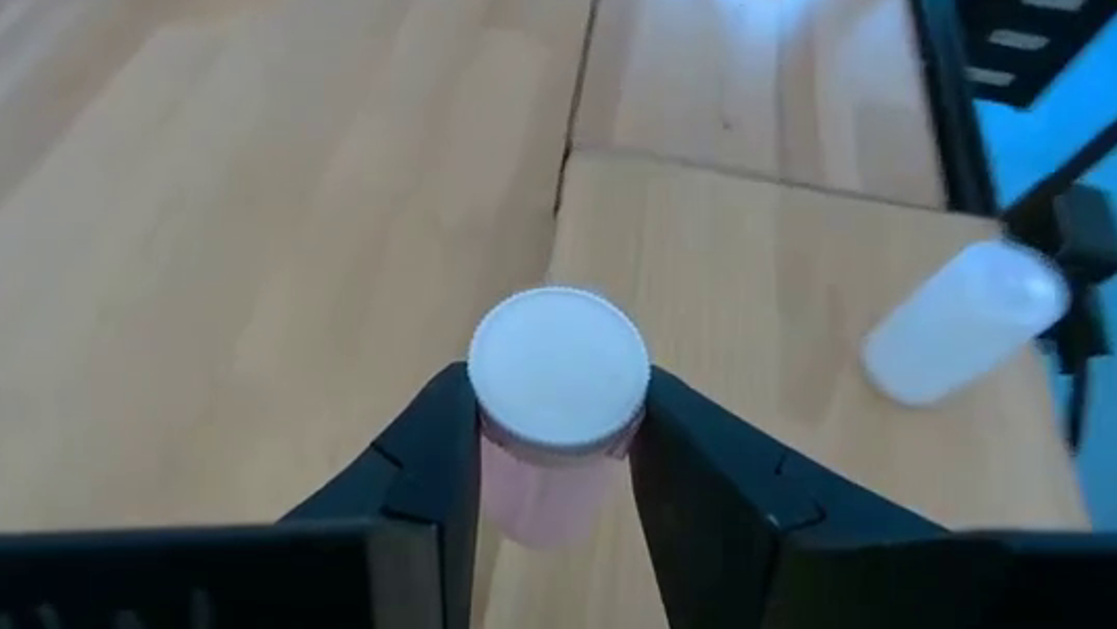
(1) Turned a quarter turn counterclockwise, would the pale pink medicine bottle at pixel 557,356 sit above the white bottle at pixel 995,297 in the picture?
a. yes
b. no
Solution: b
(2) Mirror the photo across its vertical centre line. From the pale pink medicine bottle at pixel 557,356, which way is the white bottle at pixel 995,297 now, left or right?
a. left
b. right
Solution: a
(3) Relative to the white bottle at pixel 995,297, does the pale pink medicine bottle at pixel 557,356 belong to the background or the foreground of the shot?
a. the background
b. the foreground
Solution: b
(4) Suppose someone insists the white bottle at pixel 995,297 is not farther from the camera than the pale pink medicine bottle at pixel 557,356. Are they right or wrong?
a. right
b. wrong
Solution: b
